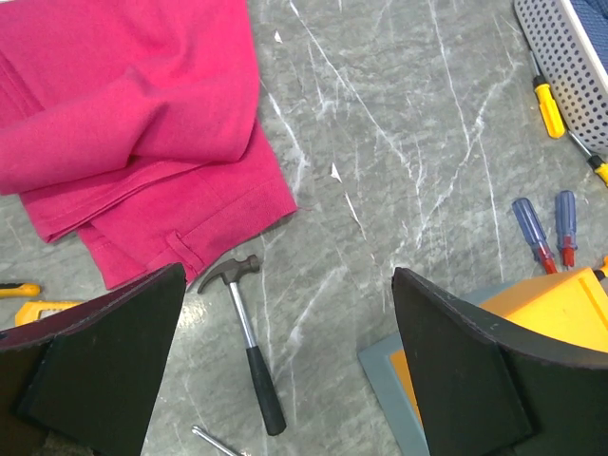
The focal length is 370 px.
Work out how far the spot at pixel (402, 332) is from the spot at pixel (511, 145). Measure in inches.
Answer: Roughly 18.7 in in a straight line.
The spot at pixel (15, 441) — depth, in inches?
Answer: That's 2.6 in.
Need depth of the spot at pixel (343, 162) from the camera. Measure in inches.
Answer: 17.4 in, roughly.
Could you estimate how far the spot at pixel (402, 332) is from the camera, in inches?
Answer: Its depth is about 5.5 in.
Between the spot at pixel (107, 427) and the spot at pixel (182, 100), what's the distance, in inches?
Answer: Roughly 11.5 in in a straight line.
Does the camera see the spot at pixel (511, 145) at a greater distance than the spot at pixel (444, 374)? Yes or no?
Answer: Yes
Estimate how far from the lens the spot at pixel (182, 100) is. Measure in inches.
Answer: Approximately 12.9 in.
How far is the spot at pixel (107, 427) from me, looking through this camera, in inches?
Answer: The depth is 3.7 in.
